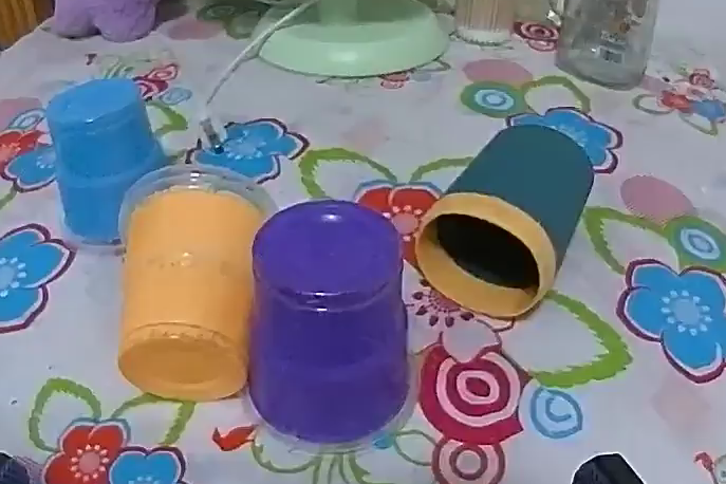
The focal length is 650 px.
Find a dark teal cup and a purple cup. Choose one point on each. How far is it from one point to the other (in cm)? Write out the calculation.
Dark teal cup: at (513, 224), depth ≈ 27.3 cm
Purple cup: at (326, 329), depth ≈ 22.1 cm
Offset across the image ≈ 9.3 cm
Depth offset = 27.3 − 22.1 = 5.2 cm
Distance = √(offset across the image² + depth offset²) = √(9.3² + 5.2²) = 10.7 cm
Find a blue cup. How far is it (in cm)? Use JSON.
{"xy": [100, 164], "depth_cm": 32.5}
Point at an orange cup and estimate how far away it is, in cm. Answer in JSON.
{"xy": [189, 291], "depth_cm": 25.2}
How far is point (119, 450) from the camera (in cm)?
26.1
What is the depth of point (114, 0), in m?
0.57
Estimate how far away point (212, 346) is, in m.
0.25
